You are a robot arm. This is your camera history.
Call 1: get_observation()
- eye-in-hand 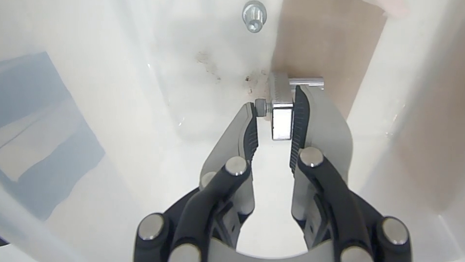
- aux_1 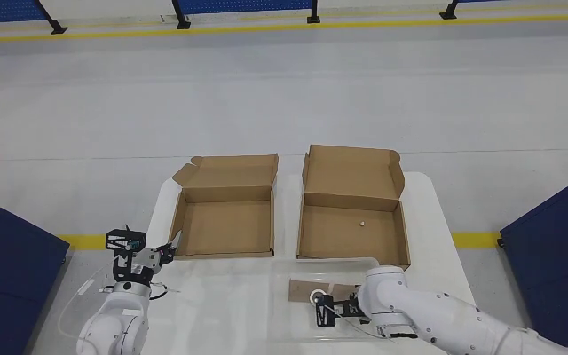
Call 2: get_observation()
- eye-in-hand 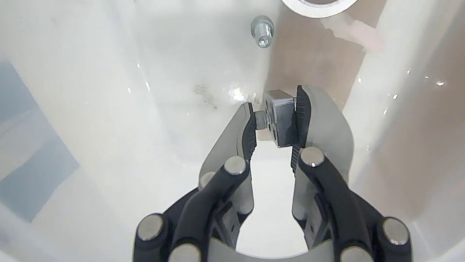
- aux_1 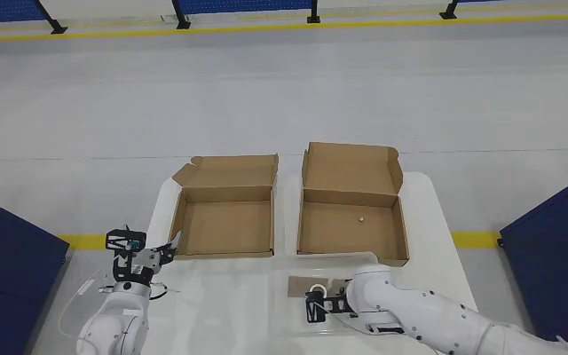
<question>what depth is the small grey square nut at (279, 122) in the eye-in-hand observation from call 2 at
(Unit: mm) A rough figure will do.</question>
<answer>122 millimeters</answer>
